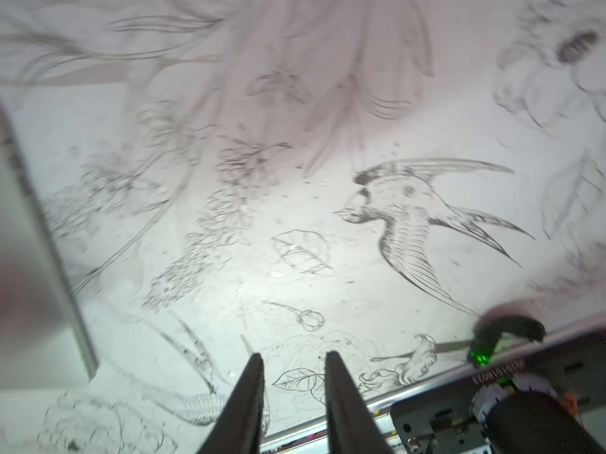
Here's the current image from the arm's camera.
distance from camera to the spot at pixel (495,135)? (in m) 0.178 metres
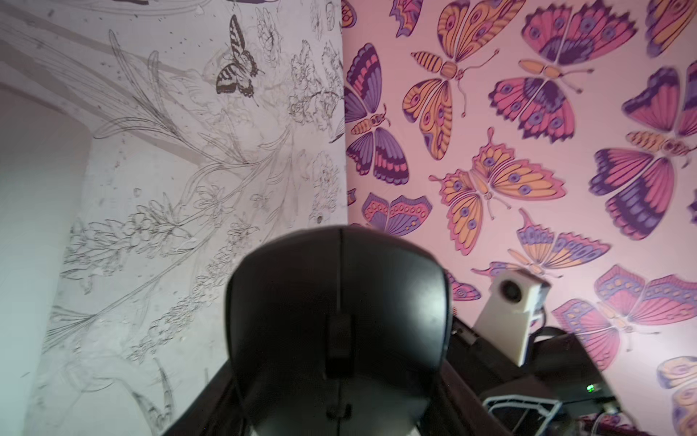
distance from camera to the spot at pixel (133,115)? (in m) 0.186 metres
